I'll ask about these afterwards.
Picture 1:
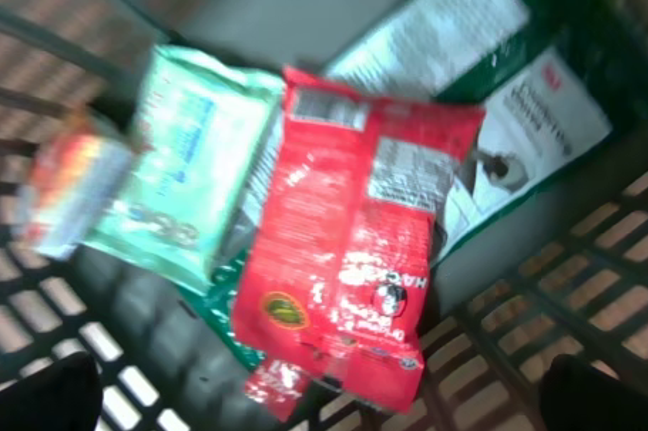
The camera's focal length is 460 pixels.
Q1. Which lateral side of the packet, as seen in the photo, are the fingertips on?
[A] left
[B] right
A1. B

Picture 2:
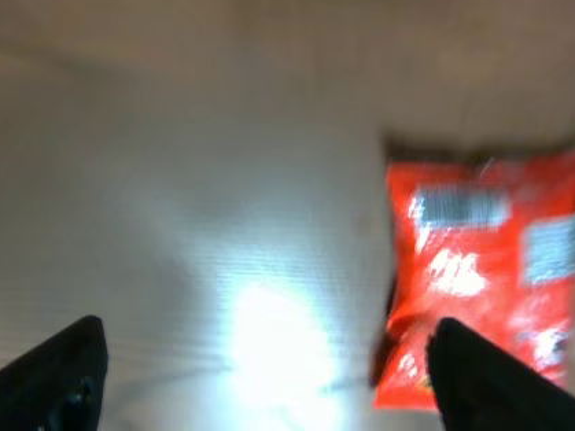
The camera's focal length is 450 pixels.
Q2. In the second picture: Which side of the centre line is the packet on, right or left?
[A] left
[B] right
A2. B

